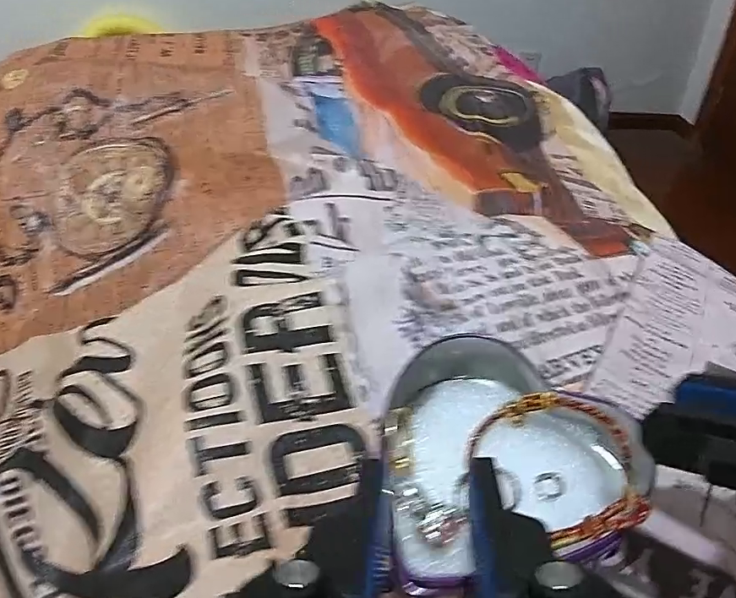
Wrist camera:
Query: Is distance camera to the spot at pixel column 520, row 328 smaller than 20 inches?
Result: yes
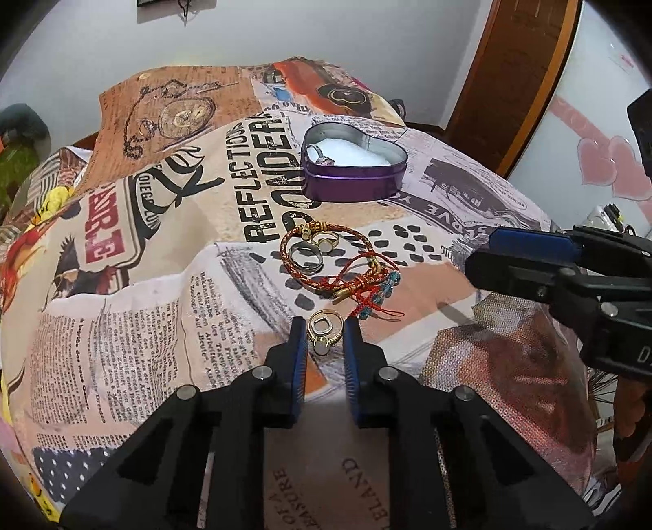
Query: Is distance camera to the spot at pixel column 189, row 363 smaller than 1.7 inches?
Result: no
